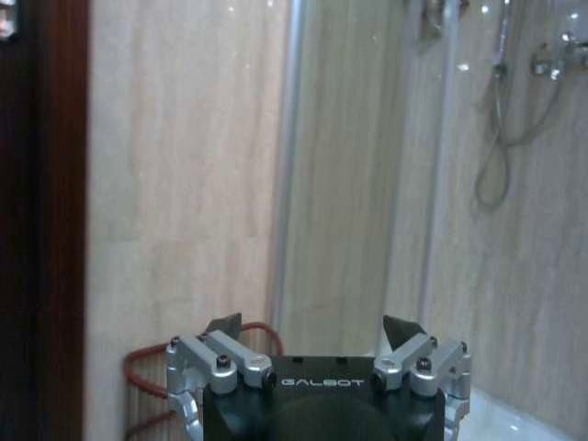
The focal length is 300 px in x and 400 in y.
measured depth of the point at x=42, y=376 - 58.7 cm.
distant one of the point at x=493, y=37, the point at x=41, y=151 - The point at x=493, y=37.
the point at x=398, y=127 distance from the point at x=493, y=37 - 45.3 cm.
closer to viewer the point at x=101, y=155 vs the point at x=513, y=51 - The point at x=101, y=155.
